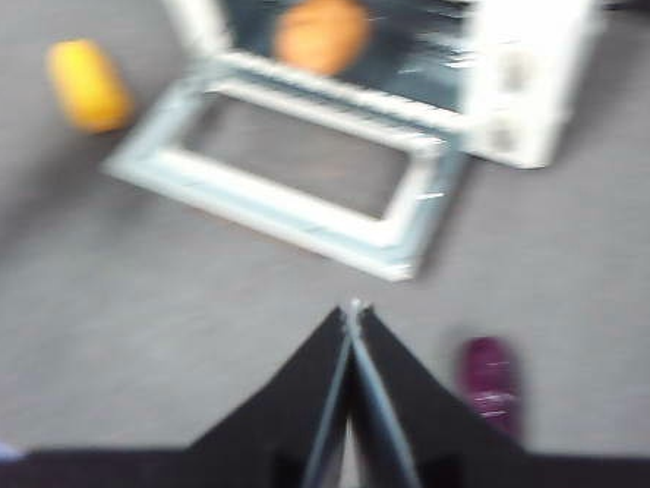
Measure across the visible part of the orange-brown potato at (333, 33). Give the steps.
Physical size: about 7.8 cm
Edges: (280, 18), (365, 42)
Apparent size = sqrt((365 - 280)^2 + (42 - 18)^2) = 88 px
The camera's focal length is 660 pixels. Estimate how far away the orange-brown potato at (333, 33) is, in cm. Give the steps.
Distance from the camera = focal length * physical size / apparent size = 660 * 7.8 / 88 = 58.5 cm
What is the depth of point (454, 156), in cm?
60.1
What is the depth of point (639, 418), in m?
0.49
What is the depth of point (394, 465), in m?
0.09
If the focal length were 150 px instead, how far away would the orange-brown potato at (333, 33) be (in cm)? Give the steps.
Distance from the camera = focal length * physical size / apparent size = 150 * 7.8 / 88 = 13.3 cm
